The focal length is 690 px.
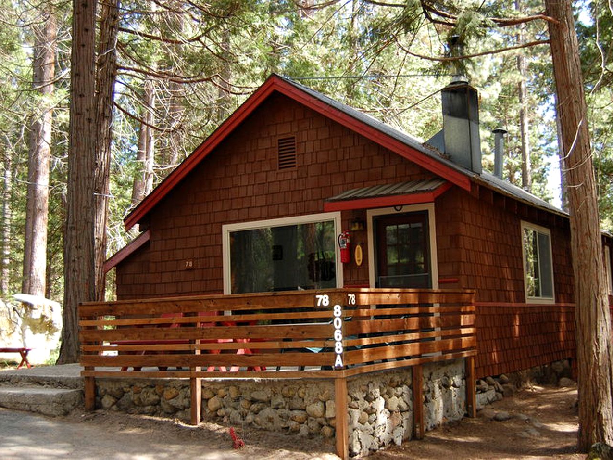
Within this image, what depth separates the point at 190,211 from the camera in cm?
1212

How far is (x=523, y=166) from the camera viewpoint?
29.2 meters

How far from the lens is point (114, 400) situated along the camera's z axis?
835 centimetres

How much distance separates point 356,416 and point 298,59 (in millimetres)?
12501

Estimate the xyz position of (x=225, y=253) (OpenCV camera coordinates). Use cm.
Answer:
(-138, 40, 1167)

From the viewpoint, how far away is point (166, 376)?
7.95m

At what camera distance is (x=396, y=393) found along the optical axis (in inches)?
315

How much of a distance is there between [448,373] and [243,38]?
8.27m

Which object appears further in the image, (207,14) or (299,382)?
(207,14)

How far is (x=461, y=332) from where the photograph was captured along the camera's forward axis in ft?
31.2

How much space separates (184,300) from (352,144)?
14.1ft

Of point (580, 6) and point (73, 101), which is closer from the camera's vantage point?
point (73, 101)

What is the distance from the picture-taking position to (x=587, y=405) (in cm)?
738

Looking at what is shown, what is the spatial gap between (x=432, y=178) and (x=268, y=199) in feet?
9.55

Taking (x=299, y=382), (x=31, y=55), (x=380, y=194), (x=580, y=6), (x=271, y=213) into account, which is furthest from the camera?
(x=31, y=55)

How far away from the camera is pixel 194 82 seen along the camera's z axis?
45.2 ft

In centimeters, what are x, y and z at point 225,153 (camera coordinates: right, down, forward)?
(-141, -132, 1191)

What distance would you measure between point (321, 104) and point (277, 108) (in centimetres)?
111

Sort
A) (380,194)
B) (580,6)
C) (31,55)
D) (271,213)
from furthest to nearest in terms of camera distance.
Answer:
(31,55), (580,6), (271,213), (380,194)

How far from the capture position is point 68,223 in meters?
10.6

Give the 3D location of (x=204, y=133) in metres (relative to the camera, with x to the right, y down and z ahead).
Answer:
(-2.78, -2.64, 18.75)

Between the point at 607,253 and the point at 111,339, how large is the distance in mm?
12601

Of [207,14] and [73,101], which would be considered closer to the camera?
[73,101]
